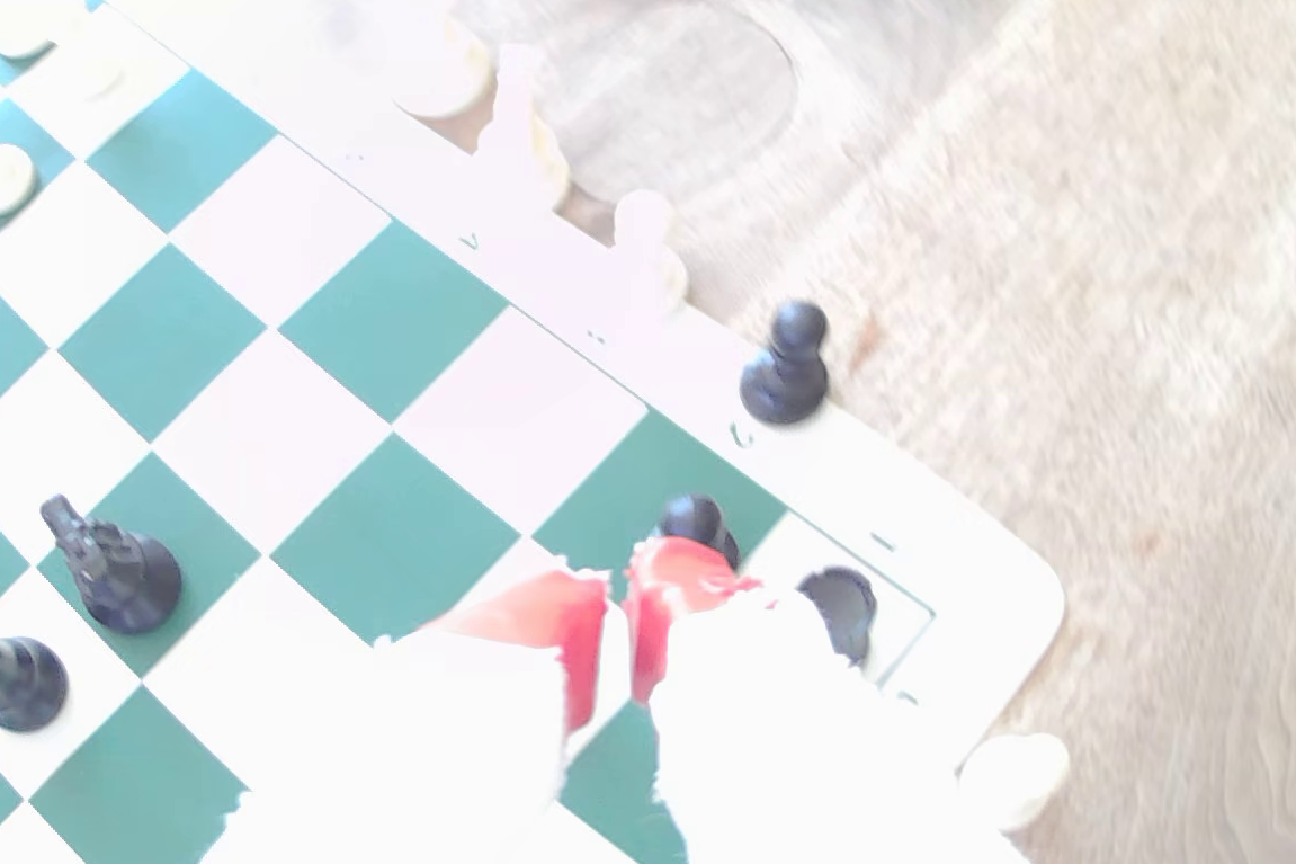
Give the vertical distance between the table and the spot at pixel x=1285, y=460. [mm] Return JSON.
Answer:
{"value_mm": 0}
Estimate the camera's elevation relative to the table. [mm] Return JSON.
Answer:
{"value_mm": 258}
